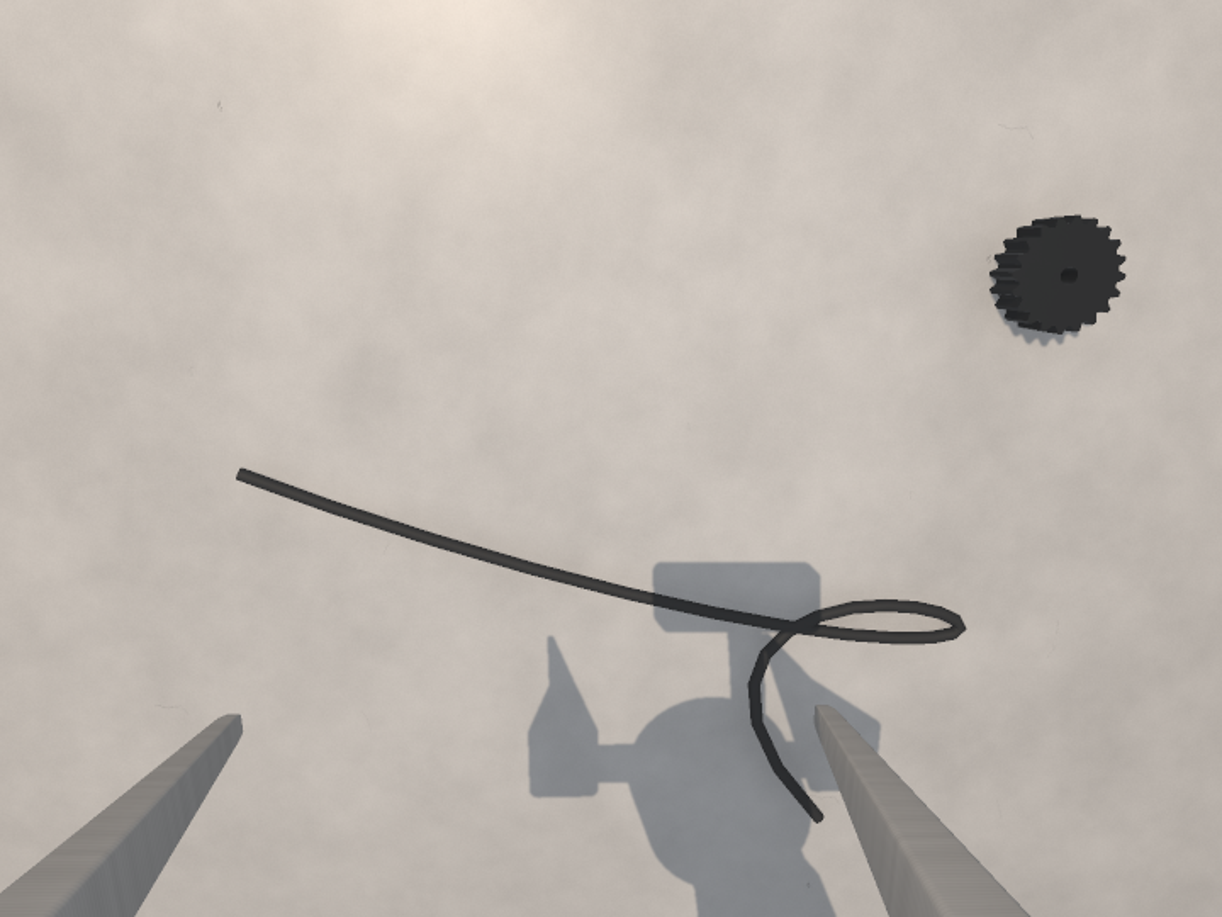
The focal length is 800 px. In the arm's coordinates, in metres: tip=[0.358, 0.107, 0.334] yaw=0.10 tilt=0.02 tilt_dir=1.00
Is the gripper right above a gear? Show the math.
Gear: pixel (1058, 274)
Where the gripper would land: (561, 418)
Gap right in the image ≈ 0.209 m
Gap up in the image ≈ 0.063 m
Image right, in the arm's axes = (cos(yaw), sin(yaw)) = (cos(0.10), sin(0.10)) = (0.995, 0.100)
Image up, in the arm's axes = (-sin(yaw), cos(yaw)) = (-0.100, 0.995)
Move = gap right × image right + gap up × image up = 0.209 × (0.995, 0.100) + 0.063 × (-0.100, 0.995) = (0.202, 0.084) m
Target = tip + move = (0.358, 0.107) + (0.202, 0.084) = (0.560, 0.191) m
Distance to move = √(0.202² + 0.084²) = 0.219 m
Lined up (within 0.02 m)? 0.219 ≥ 0.02, so no
